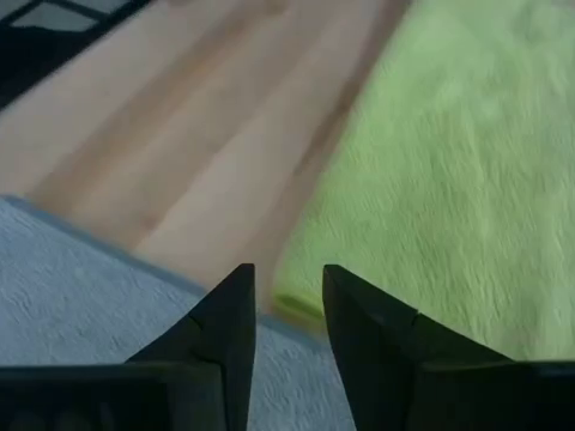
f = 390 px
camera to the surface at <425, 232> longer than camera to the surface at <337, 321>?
Yep

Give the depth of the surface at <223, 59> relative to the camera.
27.0 cm

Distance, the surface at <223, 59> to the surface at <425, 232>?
18.1 cm

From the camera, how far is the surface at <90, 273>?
17.5 cm

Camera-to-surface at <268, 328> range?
16.8 cm

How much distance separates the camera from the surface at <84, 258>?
17.9 cm

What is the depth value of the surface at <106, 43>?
28.1 cm

